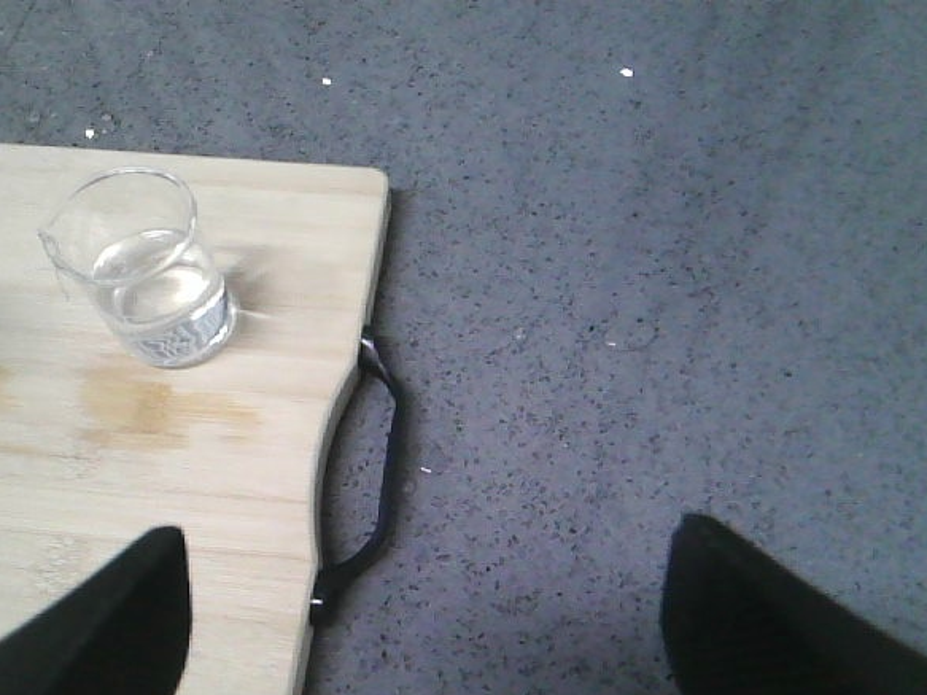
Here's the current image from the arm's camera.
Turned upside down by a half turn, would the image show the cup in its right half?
Yes
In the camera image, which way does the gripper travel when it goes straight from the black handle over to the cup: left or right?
Left
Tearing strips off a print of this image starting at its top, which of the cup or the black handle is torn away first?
The cup
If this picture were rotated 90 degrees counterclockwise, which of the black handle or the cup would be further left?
The cup
